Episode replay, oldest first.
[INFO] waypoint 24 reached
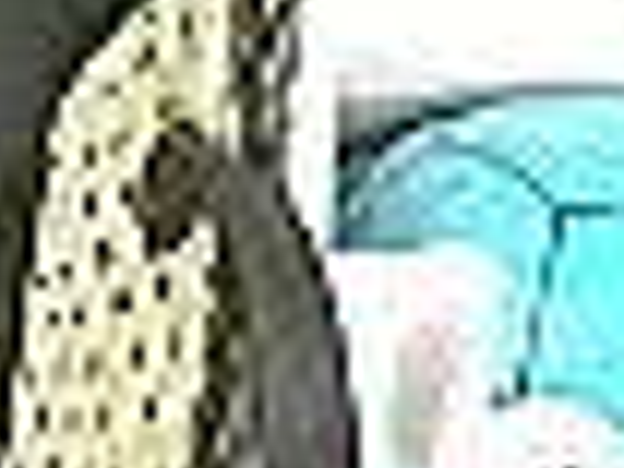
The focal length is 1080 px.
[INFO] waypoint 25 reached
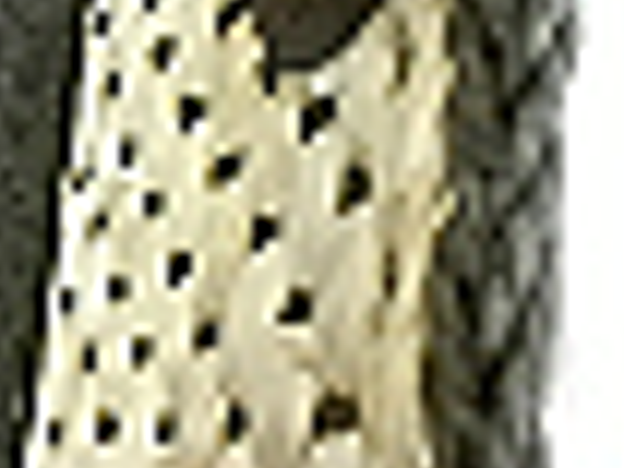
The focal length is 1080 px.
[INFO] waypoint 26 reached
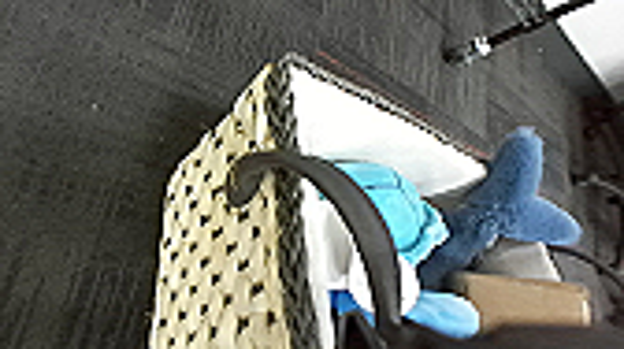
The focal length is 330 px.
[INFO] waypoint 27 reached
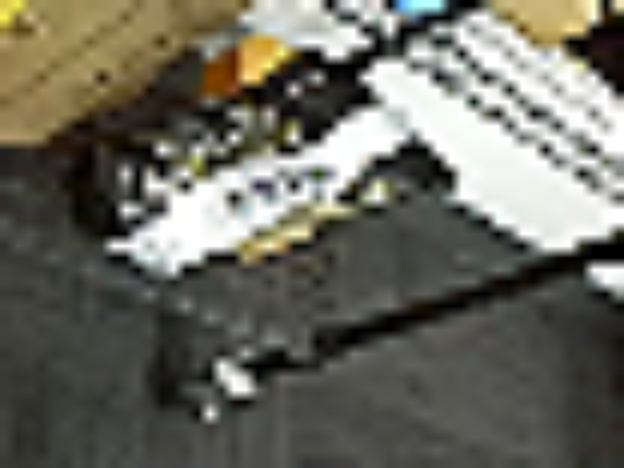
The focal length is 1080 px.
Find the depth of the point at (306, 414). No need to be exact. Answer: Depth: 56 inches.
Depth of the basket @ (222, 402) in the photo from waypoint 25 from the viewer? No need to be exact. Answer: The depth is 6 inches.
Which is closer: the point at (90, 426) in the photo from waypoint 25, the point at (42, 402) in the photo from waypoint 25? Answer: The point at (90, 426) in the photo from waypoint 25 sits closer.
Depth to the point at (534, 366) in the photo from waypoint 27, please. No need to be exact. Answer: 75 inches, roughly.
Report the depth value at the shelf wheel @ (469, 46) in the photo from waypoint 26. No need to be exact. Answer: It's about 34 inches away.
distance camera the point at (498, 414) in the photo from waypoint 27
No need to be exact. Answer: Looks like 69 inches.
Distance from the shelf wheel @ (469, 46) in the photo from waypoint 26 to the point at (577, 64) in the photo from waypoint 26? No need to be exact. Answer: Close to 37 inches.
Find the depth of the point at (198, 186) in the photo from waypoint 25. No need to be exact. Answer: Depth: 7 inches.
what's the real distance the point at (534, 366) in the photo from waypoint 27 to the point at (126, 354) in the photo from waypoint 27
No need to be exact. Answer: Around 36 inches, point to point.
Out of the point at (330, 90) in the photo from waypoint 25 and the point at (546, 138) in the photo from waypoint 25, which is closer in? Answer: That would be the point at (546, 138) in the photo from waypoint 25.
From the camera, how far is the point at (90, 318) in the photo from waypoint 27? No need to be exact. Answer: Depth: 47 inches.
